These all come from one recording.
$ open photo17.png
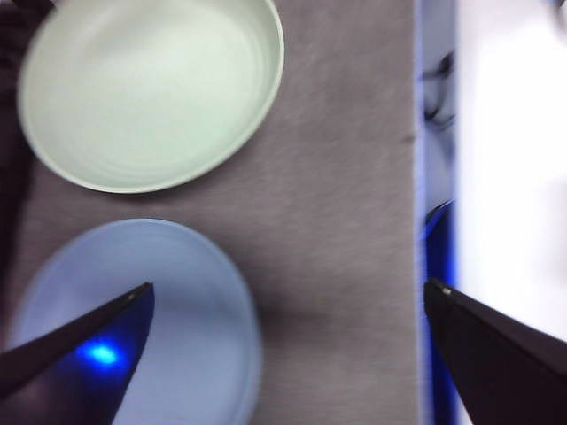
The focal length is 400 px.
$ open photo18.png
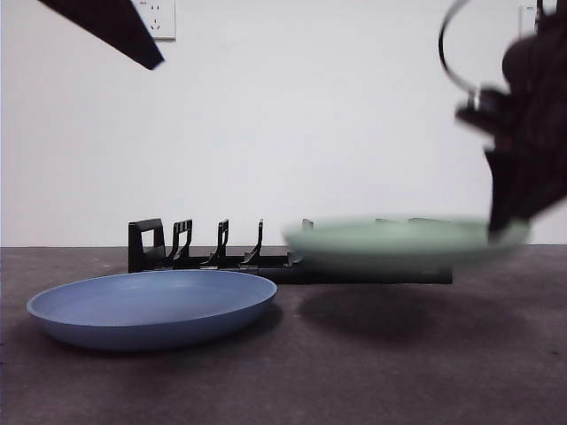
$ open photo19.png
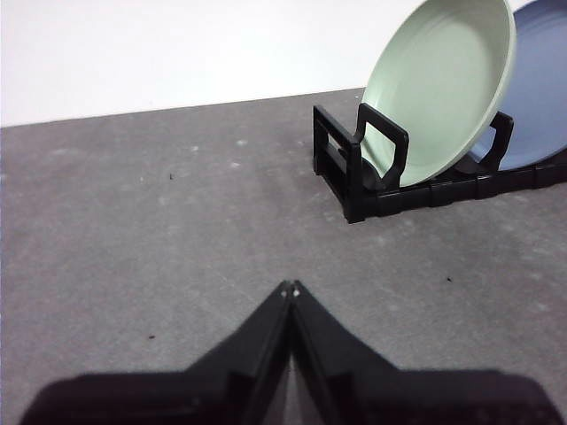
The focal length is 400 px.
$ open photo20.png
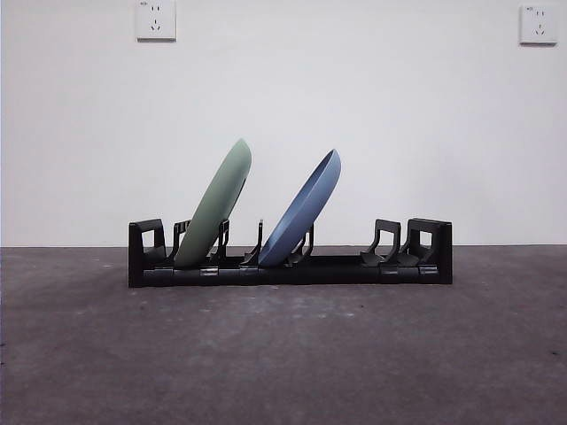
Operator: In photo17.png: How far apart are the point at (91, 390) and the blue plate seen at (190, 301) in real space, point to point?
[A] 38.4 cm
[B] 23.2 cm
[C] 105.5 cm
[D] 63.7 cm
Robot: B
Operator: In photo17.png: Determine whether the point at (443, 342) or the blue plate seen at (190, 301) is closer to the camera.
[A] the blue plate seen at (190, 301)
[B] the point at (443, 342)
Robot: B
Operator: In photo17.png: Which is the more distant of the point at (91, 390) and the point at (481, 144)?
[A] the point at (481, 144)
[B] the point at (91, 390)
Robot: A
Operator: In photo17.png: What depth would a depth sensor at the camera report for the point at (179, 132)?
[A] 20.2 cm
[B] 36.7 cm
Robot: B
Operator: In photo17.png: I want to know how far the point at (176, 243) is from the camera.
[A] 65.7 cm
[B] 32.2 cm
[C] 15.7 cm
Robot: B
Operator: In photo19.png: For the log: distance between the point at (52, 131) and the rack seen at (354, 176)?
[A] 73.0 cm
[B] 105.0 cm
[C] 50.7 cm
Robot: C
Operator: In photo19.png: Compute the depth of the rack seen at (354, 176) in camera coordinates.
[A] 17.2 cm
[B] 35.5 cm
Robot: B
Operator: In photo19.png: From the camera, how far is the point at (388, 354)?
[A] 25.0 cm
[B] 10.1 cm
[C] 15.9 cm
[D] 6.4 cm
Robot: A
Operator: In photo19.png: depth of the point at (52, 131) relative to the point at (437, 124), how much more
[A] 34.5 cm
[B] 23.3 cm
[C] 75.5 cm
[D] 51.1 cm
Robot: B
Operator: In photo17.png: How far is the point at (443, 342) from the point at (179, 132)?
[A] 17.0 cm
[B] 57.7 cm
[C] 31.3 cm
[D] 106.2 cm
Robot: C
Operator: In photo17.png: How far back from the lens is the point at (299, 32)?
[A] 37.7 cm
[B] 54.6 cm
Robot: A
